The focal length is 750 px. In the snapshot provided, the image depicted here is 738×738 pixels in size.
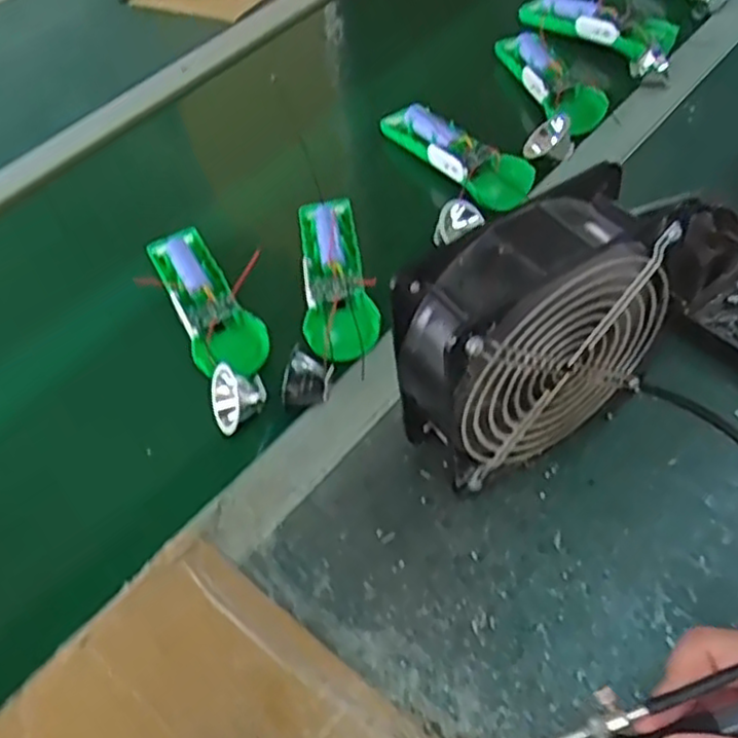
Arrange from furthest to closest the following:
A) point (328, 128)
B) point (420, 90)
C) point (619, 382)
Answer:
point (328, 128) → point (420, 90) → point (619, 382)

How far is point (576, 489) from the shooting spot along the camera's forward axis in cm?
43.3

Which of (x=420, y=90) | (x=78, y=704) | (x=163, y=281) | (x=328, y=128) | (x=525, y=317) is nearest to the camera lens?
(x=525, y=317)

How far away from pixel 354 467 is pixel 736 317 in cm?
25.6

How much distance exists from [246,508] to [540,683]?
0.188 metres

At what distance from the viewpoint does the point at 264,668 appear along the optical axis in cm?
38.3

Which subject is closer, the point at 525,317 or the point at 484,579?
the point at 525,317

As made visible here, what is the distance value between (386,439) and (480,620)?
0.123 meters

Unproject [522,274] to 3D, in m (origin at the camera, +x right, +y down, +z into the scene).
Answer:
(0.071, -0.043, 0.347)

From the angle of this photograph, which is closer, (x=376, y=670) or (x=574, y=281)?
(x=574, y=281)

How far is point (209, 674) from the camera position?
38.5 cm

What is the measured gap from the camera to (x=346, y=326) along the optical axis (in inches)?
19.89

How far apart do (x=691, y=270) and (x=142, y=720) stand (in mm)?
395

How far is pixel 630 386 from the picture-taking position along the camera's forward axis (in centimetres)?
45.3

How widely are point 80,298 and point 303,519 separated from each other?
0.500 meters

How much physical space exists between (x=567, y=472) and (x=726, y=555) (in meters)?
0.092

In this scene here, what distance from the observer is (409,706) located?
1.205 feet

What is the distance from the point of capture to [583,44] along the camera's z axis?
0.634 metres

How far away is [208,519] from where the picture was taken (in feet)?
1.458

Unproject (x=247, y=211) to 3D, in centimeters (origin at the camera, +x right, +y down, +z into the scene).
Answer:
(-17.1, -22.1, 105.4)

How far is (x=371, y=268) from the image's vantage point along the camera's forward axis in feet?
3.323

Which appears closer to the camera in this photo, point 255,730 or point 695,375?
point 255,730

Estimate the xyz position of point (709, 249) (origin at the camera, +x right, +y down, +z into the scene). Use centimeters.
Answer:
(20.1, -7.0, 44.3)
